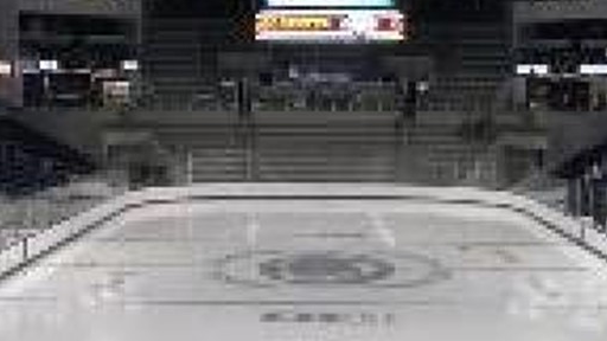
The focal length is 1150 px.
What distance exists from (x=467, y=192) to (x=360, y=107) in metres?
7.45

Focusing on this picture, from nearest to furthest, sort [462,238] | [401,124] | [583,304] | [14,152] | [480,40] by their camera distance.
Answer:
[583,304]
[462,238]
[14,152]
[401,124]
[480,40]

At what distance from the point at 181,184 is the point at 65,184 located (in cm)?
741

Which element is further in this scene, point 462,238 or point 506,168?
point 506,168

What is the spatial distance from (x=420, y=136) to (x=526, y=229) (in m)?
10.3

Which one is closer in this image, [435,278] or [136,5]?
[435,278]

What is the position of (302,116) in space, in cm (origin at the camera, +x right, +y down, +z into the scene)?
(-2, -180, 3866)

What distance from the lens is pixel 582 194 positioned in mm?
25332

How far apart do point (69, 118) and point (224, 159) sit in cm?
639

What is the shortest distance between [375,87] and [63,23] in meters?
11.8

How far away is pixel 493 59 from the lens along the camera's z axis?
4750 centimetres

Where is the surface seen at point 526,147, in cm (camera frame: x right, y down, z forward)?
(714, -74, 3677)

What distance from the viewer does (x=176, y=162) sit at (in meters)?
34.1

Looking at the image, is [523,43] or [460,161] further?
[523,43]

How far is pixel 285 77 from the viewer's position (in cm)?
4633

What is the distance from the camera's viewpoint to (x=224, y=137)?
124ft

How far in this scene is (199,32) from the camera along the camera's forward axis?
47.6 m

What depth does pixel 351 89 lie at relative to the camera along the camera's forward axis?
4083 cm

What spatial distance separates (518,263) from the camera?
900 inches

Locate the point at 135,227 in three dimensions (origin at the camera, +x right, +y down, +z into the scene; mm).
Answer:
(-4095, 1409, 28228)

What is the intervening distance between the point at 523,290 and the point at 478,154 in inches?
622

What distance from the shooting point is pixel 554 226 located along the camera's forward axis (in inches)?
1079

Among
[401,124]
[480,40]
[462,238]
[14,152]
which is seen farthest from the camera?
[480,40]
